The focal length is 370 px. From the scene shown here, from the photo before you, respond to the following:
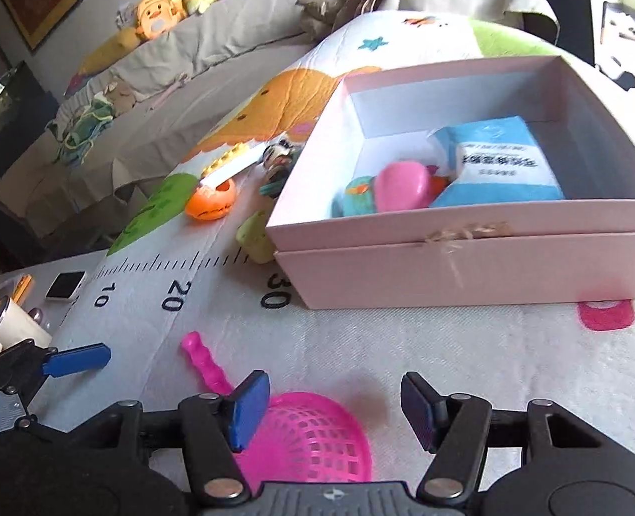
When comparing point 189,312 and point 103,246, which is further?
point 103,246

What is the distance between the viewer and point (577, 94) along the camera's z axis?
213 millimetres

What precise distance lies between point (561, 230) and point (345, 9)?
0.886m

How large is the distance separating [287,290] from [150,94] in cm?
185.6

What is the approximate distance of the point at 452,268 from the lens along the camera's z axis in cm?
17.1

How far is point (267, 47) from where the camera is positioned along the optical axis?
1.236m

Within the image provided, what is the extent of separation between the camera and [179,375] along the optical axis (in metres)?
0.234

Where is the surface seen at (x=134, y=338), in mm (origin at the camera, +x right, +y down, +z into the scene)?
(-153, 64, 278)

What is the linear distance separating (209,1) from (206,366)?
1634mm

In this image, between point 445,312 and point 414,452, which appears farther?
point 445,312

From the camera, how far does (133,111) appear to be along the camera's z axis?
1544mm

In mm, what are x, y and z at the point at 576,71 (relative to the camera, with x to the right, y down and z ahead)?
(186, -143, 198)

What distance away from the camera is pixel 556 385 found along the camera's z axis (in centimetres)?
14.2

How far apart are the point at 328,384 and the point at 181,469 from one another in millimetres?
104

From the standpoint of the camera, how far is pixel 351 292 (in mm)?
208

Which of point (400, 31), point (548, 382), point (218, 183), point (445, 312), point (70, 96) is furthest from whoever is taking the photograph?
point (70, 96)

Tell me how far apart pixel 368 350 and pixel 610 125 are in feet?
0.647

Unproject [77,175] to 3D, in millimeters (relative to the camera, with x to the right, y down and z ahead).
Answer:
(-1019, -369, 1318)

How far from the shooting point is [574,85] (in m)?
0.215

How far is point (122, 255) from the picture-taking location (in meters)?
0.375

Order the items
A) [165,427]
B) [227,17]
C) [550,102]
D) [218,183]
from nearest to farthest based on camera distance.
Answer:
1. [165,427]
2. [550,102]
3. [218,183]
4. [227,17]

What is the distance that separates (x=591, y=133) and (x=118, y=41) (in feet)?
6.774

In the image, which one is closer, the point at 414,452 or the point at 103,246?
the point at 414,452
